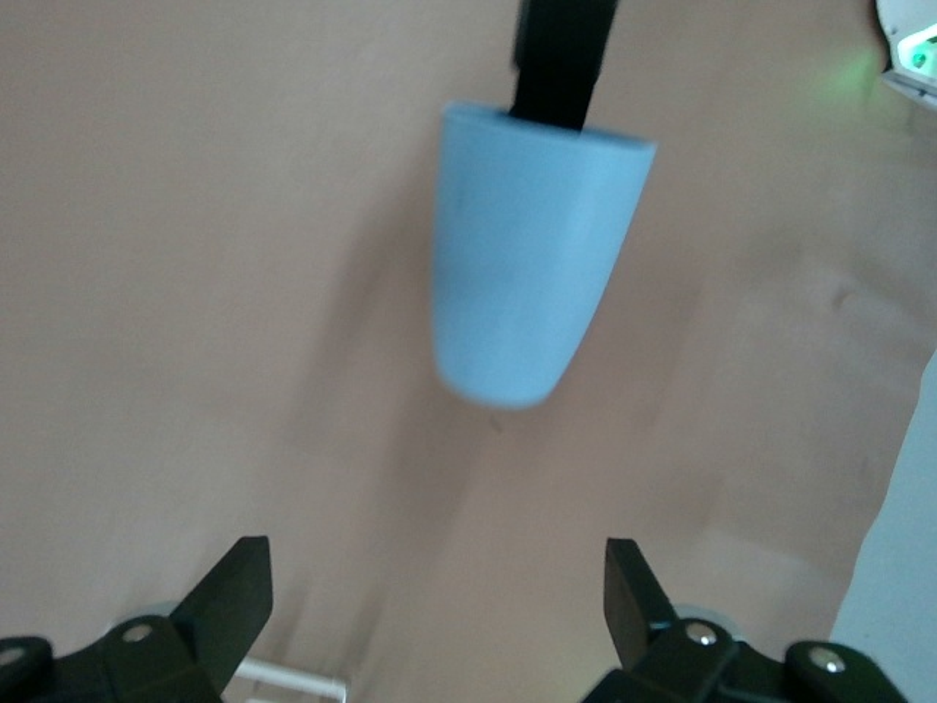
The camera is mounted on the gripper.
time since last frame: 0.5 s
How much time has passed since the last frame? 0.5 s
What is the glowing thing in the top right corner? It is part of a pale device with a green light.
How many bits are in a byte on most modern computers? Eight bits
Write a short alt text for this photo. A wrist camera looks down past two black gripper fingers at a light blue cup above a tan wooden surface.
sideways move needed to align with the cup located at (530, 248)? [millimetres] Answer in a sentence. That's 30 millimeters to the right.
What forward distance along the gripper's axis separates the fingertips from the cup located at (530, 248)? [millimetres] Tell me briefly. Around 38 millimeters to go.
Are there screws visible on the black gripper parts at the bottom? Yes, round metal screw heads can be seen on them.
How big a vertical shift, in the gripper frame, aims the gripper at the cup located at (530, 248)? [millimetres] Tell me briefly. 97 millimeters up in the tool frame.
